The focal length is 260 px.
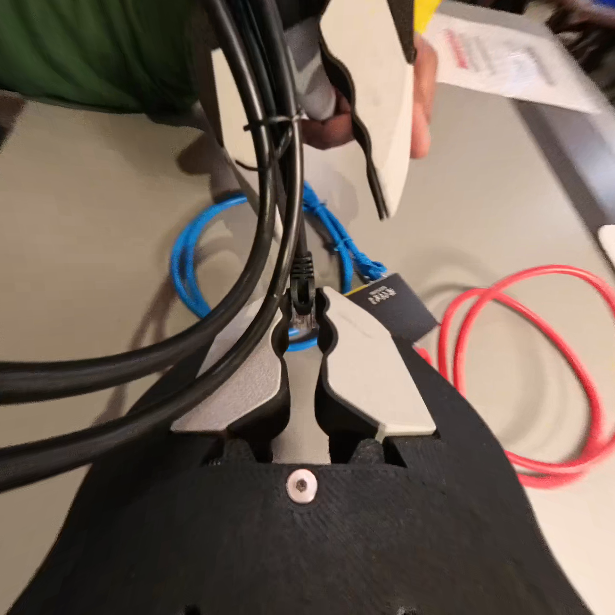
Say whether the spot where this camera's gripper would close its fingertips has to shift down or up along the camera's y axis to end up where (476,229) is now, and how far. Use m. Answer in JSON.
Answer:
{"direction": "up", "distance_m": 0.071}

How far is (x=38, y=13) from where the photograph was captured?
187 mm

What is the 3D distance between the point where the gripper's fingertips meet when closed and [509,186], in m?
0.305

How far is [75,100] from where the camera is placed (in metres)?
0.237

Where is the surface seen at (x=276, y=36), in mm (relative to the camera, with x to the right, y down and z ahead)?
(-9, -76, 72)

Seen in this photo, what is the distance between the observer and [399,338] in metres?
0.093

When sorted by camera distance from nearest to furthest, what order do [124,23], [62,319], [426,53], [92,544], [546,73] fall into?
[92,544] → [426,53] → [62,319] → [124,23] → [546,73]

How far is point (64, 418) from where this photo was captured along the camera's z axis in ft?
0.488

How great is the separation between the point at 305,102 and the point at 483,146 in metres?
0.284

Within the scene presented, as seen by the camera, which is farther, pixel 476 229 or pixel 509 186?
pixel 509 186

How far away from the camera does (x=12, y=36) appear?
19.5 centimetres

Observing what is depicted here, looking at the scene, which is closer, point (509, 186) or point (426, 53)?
point (426, 53)

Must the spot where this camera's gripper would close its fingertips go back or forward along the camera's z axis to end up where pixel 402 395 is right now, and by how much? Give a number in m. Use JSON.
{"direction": "back", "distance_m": 0.072}

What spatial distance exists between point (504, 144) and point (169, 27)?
1.238ft

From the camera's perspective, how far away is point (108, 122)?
24.1 centimetres

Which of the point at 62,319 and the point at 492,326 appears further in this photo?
the point at 492,326

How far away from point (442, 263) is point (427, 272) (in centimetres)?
2.0

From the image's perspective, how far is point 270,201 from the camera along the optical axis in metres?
0.084

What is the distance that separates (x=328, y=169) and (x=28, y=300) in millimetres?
263

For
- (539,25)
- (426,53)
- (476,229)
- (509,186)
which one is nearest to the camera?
(426,53)

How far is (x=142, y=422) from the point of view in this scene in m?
0.051

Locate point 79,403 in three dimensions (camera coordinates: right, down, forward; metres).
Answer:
(-0.135, 0.057, 0.153)

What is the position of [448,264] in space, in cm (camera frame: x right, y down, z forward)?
(13.0, -4.0, 23.7)

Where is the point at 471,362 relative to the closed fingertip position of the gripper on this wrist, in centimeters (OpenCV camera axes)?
(12.9, 5.1, 5.7)

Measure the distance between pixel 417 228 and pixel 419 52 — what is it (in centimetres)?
13.4

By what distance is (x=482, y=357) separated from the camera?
20.5 centimetres

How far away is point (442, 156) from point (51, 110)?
395 mm
